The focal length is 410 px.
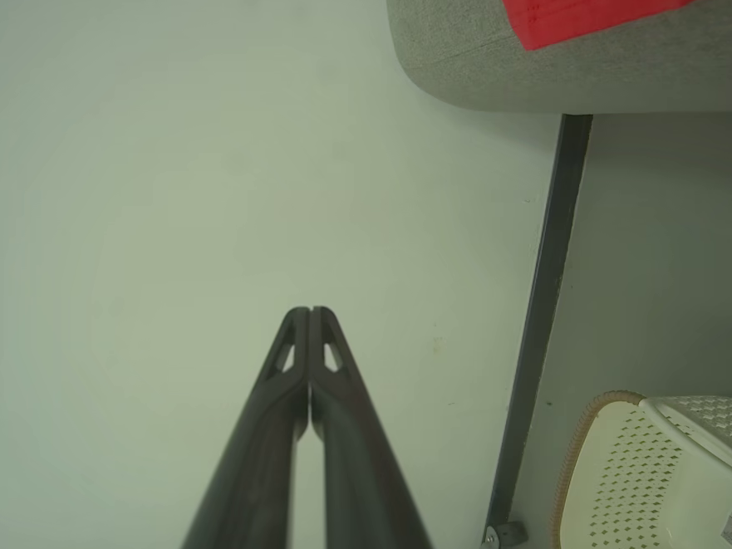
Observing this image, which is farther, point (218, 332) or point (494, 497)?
point (494, 497)

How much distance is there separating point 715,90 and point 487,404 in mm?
648

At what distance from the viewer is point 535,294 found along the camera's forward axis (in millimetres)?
706

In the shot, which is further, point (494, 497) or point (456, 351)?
point (494, 497)

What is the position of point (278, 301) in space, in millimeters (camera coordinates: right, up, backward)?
(-131, -39, -614)

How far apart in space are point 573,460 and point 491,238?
325mm

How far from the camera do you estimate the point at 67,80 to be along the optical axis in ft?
1.488

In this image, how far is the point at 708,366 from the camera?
0.482 meters

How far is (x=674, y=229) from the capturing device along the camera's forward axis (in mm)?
517

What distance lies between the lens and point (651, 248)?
54.7cm

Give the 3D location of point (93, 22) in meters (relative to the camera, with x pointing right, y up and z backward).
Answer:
(-0.300, 0.279, -0.444)

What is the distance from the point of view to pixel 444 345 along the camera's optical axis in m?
0.710

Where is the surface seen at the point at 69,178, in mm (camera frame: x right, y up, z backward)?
(-367, 120, -488)

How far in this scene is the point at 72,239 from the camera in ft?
1.679

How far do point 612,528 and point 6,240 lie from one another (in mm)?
863

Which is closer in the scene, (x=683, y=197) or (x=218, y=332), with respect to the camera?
(x=683, y=197)

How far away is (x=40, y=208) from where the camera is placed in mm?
488

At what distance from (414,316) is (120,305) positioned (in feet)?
1.457

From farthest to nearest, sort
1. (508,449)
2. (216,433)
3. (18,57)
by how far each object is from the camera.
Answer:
(508,449)
(216,433)
(18,57)

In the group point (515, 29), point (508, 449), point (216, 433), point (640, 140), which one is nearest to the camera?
point (515, 29)

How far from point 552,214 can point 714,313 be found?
250 mm

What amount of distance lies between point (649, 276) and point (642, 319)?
0.058 m

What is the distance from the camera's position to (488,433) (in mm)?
805
